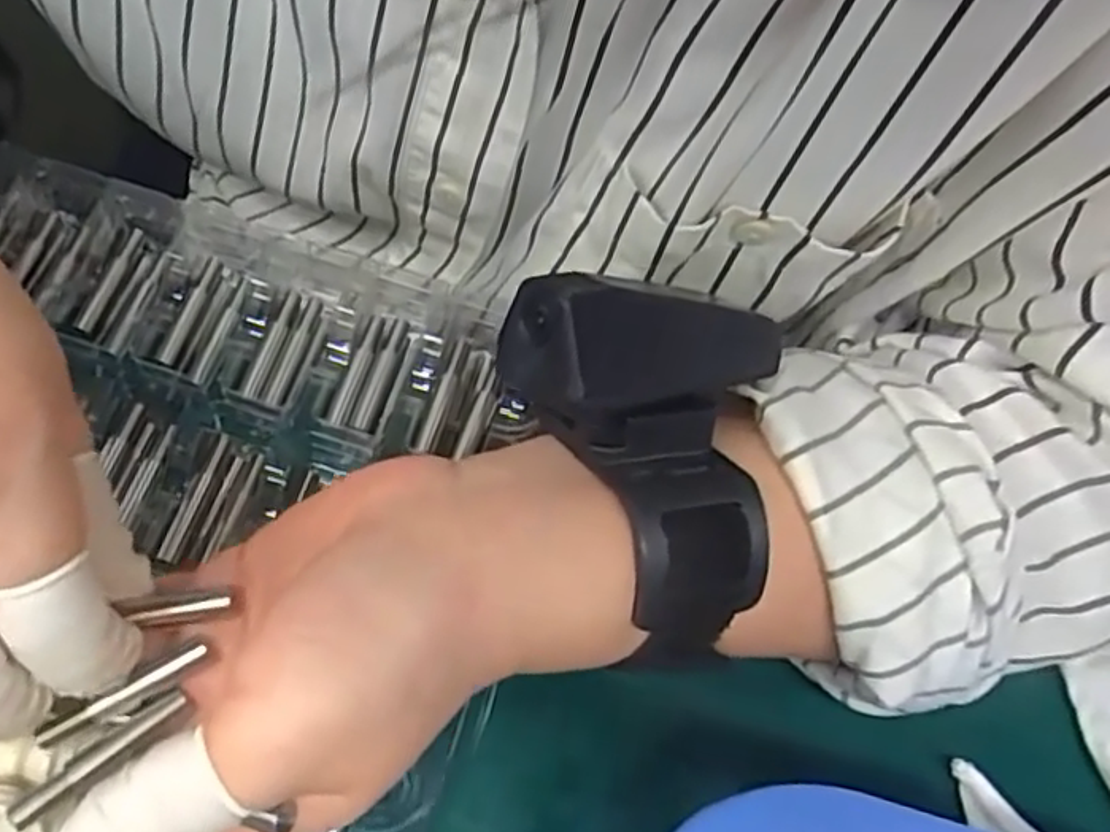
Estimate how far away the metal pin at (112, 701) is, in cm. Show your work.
Edge pixels: (37, 742), (208, 649)
Actual size ≈ 4.5 cm
Size in the image = sqrt((208 - 37)^2 + (742 - 649)^2) = 195 px
Focal length ≈ 910 px
Depth = focal length * actual size / size in the image = 910 * 4.5 / 195 = 21.0 cm
